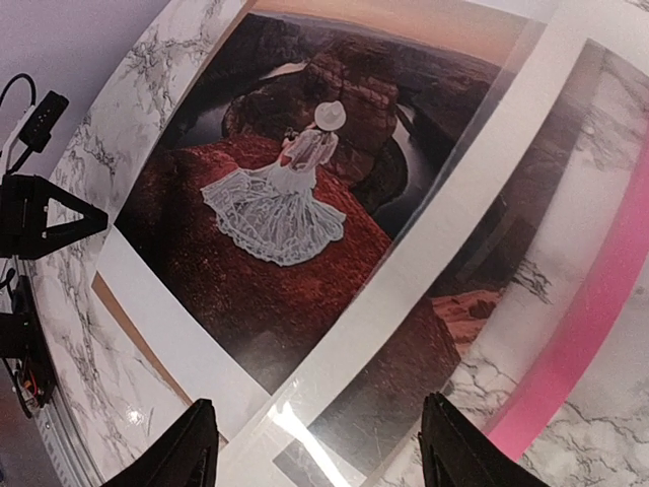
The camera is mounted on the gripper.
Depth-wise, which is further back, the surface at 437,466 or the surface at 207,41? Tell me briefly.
The surface at 207,41 sits farther back.
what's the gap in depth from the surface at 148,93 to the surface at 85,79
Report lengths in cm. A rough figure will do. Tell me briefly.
by 6 cm
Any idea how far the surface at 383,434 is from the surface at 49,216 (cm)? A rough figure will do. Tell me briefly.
I'd say 49 cm.
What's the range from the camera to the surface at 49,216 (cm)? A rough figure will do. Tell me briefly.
Around 40 cm.
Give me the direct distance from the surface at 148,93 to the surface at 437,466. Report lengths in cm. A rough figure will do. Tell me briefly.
Roughly 41 cm.
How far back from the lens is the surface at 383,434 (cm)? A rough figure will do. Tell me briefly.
Roughly 17 cm from the viewpoint.
